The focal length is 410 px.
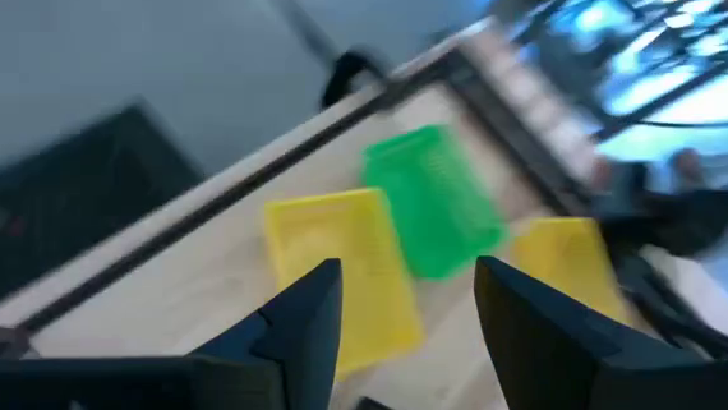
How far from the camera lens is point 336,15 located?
181.8 cm

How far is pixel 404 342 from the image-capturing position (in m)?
0.35

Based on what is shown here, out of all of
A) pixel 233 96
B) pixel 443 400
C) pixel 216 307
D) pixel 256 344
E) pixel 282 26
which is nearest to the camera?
pixel 256 344

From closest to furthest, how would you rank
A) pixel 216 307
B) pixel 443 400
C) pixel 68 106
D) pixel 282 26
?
pixel 216 307 < pixel 443 400 < pixel 68 106 < pixel 282 26

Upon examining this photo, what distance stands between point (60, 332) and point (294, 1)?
5.678ft

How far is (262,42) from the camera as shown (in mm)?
1611

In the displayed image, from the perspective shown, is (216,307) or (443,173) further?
(443,173)

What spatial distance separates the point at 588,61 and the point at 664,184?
1818mm

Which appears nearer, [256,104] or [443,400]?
[443,400]

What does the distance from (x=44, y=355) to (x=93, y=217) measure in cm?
37.8

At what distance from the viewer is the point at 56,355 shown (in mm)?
324

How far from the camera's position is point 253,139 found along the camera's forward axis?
1446mm

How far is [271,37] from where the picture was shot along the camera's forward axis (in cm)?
163.8

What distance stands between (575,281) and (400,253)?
0.30 meters

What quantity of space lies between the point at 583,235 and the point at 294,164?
1.329 ft

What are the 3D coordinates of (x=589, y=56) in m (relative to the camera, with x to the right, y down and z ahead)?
(1.124, -0.739, 2.028)

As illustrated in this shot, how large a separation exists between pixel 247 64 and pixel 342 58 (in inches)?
44.49

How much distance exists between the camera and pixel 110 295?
348mm

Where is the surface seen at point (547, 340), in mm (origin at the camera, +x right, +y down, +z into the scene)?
(32, 23, 71)

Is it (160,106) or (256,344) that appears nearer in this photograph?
(256,344)

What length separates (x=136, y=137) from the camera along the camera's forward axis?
708 mm

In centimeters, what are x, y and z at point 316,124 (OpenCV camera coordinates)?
(-5.8, -9.8, 50.4)

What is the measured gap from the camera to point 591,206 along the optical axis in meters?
0.62
